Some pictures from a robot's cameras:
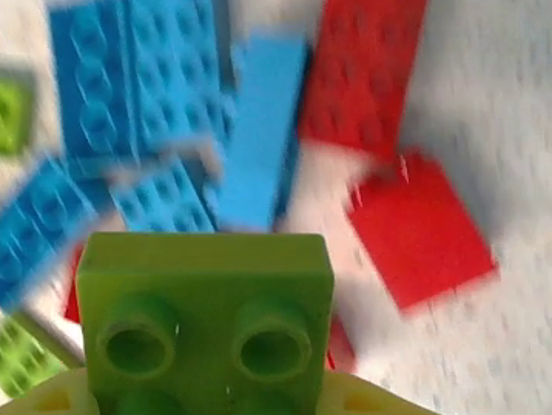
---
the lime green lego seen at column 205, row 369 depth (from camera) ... 7.8 centimetres
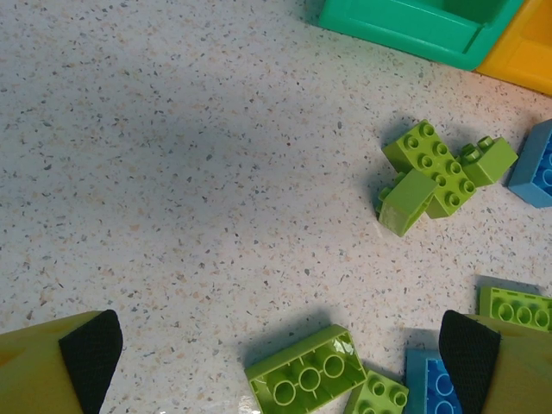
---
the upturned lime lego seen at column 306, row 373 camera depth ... 19.6 centimetres
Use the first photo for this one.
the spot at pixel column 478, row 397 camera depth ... 22.2 centimetres
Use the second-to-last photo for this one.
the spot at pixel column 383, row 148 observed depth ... 19.9 centimetres
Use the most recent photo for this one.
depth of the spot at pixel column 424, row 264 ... 23.9 centimetres
